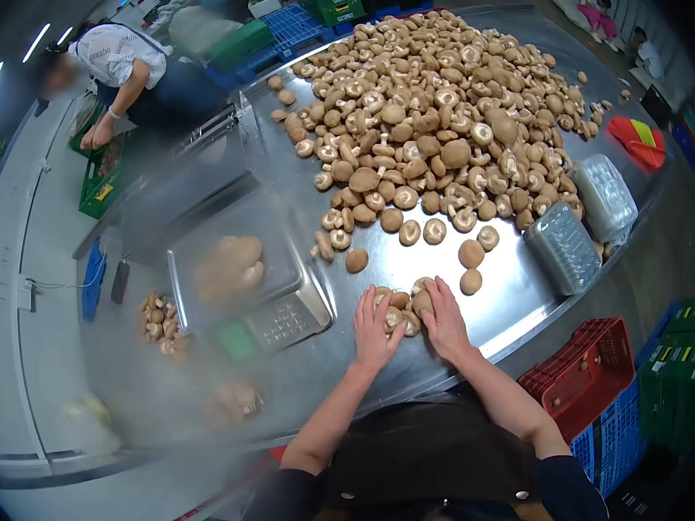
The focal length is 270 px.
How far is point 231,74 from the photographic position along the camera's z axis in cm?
184.6

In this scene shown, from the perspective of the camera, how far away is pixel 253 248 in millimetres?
504

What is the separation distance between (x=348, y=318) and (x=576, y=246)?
1.734 ft

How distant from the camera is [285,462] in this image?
323 mm

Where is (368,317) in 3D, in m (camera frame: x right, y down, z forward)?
(0.041, 0.110, 0.510)

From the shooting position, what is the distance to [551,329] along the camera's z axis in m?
1.216

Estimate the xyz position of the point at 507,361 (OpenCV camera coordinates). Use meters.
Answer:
(0.834, 0.521, 1.131)

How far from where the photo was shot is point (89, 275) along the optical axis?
32.23 inches

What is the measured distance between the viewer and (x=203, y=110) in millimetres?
806

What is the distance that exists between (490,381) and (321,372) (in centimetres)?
35.9

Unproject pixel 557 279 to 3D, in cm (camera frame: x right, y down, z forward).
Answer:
(46.2, 4.3, 45.1)

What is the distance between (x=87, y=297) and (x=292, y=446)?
123.7cm

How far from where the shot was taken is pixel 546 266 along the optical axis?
475 millimetres

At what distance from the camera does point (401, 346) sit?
1.767 feet

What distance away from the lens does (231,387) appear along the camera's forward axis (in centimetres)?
59.3

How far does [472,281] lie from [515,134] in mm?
339
